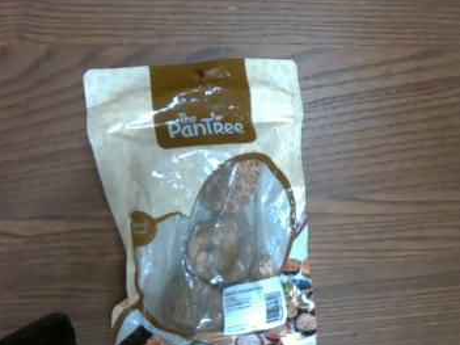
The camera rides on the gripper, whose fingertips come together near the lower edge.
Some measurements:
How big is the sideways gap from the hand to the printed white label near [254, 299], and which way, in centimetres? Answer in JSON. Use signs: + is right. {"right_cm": -2.8}
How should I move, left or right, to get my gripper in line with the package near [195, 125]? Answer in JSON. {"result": "left"}
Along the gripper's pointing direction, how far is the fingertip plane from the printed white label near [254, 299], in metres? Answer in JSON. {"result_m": 0.175}
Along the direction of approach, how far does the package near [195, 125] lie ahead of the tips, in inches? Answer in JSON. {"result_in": 8.4}
